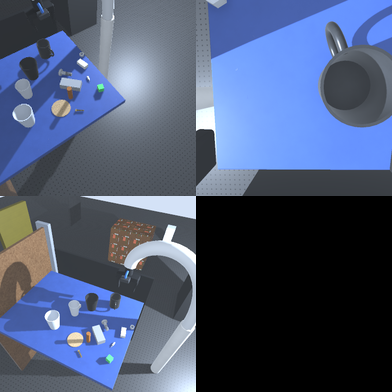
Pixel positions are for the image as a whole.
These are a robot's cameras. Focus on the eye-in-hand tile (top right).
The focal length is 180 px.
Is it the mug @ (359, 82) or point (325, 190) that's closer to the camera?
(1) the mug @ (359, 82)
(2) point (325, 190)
1
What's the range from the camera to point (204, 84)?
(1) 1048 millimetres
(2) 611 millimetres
1
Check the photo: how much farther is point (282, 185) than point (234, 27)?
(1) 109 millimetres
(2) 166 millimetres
2
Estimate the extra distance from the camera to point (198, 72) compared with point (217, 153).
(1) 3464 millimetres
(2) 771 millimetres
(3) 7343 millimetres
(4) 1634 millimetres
2
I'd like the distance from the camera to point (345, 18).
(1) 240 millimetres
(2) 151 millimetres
1
